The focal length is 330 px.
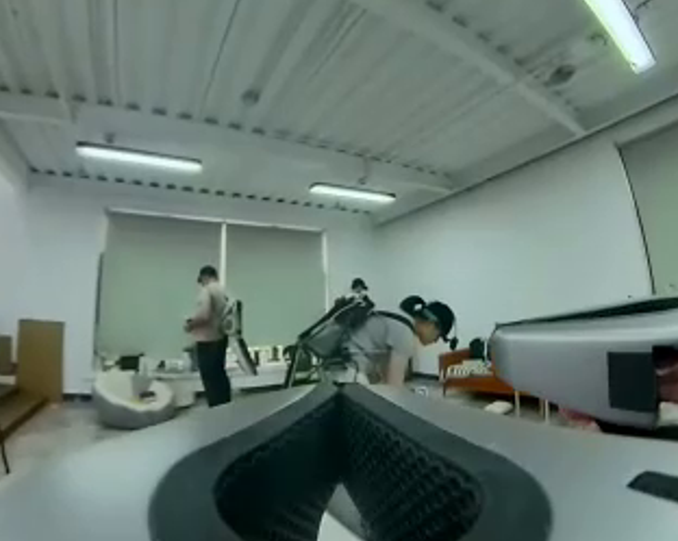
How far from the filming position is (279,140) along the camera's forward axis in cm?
320.7

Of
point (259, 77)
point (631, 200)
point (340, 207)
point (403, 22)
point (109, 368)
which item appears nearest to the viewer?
point (403, 22)

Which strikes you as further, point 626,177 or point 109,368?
point 109,368

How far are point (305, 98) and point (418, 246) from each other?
3.202 meters

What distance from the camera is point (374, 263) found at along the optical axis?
242.42 inches

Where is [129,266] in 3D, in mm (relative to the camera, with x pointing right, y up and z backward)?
(-2902, -10, -4120)

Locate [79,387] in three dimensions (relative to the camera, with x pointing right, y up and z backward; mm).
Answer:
(-3329, -1631, -3575)

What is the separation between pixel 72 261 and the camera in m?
3.653

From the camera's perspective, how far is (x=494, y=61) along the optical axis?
1883 millimetres

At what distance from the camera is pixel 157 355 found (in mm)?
4282

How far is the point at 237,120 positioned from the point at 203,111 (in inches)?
13.53

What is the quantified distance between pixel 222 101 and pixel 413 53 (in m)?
1.661

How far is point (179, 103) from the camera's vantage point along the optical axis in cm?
247.2

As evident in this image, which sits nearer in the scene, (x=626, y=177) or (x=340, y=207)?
(x=626, y=177)

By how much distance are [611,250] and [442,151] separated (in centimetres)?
221.9

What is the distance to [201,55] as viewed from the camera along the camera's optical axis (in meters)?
1.944

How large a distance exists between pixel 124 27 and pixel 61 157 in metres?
2.514

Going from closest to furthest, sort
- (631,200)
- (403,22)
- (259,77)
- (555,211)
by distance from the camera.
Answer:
(403,22) < (259,77) < (631,200) < (555,211)

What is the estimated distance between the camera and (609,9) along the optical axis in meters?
1.159

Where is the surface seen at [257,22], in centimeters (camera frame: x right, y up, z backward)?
(-53.6, 157.8, -170.7)

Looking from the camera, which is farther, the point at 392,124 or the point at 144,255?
the point at 144,255

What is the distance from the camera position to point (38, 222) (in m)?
3.388

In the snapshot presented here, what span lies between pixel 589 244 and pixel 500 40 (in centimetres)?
246.2
